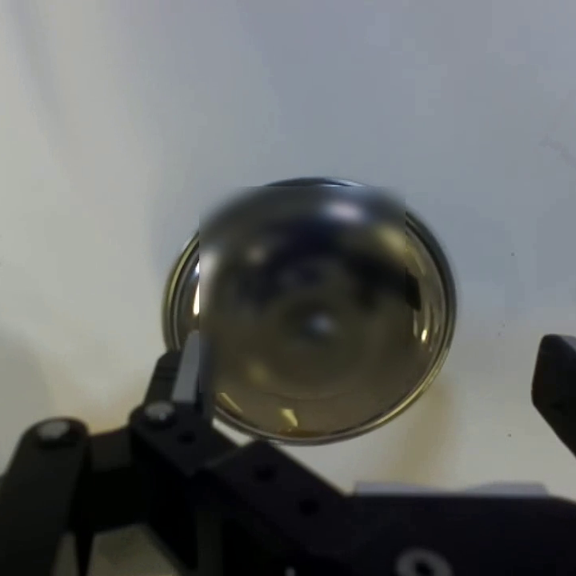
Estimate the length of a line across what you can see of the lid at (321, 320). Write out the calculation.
True size ≈ 8.6 cm
Edge pixels: (234, 201), (392, 416)
Apparent size = √((392 - 234)² + (416 - 201)²) = 267 px
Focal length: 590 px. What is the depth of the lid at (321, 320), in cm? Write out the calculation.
Distance = focal length × true size / apparent size = 590 × 8.6 / 267 = 19.0 cm
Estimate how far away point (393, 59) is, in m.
0.156
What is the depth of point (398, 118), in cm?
16.2
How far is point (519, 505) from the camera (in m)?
0.095
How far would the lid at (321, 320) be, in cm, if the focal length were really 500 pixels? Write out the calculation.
Distance = focal length × true size / apparent size = 500 × 8.6 / 267 = 16.1 cm
